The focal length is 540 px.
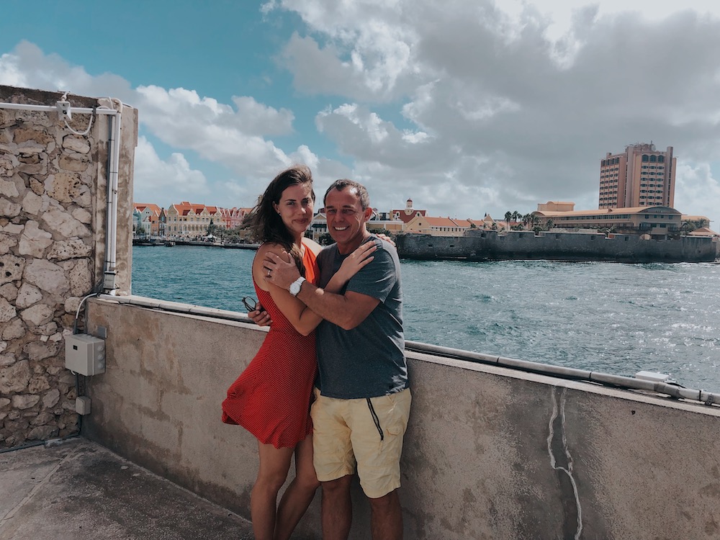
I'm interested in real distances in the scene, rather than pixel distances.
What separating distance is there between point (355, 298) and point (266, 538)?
3.18 feet

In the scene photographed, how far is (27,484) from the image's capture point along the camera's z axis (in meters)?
2.66

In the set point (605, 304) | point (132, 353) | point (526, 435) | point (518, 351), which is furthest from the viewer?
point (605, 304)

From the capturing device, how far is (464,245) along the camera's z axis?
5597 cm

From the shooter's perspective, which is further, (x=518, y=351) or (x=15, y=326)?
(x=518, y=351)

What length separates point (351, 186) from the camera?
1.73 metres

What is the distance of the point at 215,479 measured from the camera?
2477mm

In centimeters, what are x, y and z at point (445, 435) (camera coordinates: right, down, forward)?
(28, 54, 175)

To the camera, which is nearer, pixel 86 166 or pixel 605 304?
pixel 86 166

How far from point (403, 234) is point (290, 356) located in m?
56.6

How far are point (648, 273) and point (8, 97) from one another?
163 ft

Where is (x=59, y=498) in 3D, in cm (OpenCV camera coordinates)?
(-139, 106, 250)

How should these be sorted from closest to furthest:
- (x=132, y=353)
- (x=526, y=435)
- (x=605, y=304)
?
(x=526, y=435), (x=132, y=353), (x=605, y=304)

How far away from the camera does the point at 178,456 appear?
265cm

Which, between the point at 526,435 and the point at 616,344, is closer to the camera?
the point at 526,435

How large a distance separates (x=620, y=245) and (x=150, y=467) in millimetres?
62755

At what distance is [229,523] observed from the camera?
7.57 feet

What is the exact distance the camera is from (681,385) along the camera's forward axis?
144cm

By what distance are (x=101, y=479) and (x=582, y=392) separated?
2378 millimetres

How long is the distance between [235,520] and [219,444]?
33 cm

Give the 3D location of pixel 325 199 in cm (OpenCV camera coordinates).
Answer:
(-11, -23, 174)

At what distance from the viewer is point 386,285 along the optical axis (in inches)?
62.7

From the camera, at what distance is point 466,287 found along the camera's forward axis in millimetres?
31297
